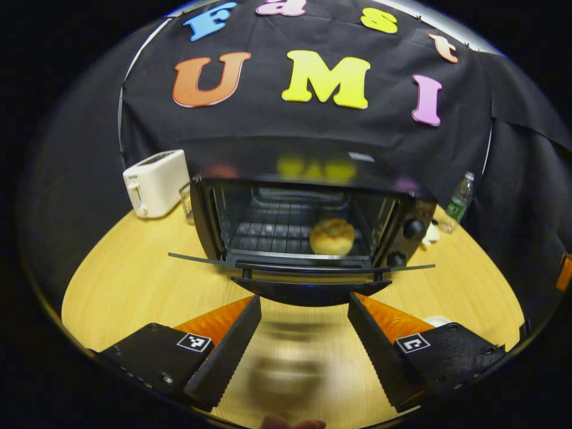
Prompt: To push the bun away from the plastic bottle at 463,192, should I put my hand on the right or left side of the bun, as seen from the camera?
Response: Right.

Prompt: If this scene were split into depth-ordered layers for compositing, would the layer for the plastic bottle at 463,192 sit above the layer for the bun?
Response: No.

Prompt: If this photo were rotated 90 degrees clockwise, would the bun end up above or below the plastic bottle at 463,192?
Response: Above.

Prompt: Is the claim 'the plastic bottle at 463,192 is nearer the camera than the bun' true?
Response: No.

